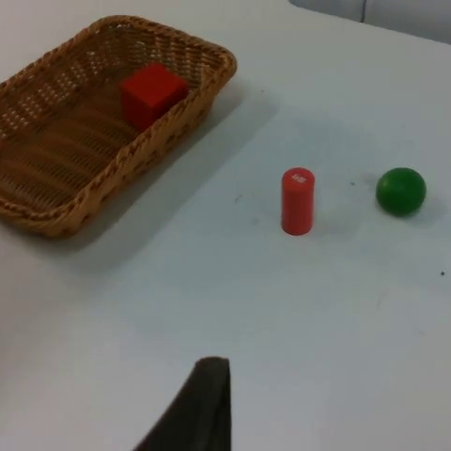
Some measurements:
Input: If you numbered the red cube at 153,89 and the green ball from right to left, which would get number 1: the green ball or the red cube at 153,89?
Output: the green ball
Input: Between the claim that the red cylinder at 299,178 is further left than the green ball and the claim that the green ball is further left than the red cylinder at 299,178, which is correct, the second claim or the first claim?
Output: the first claim
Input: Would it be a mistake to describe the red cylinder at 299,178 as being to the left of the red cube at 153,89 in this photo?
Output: yes
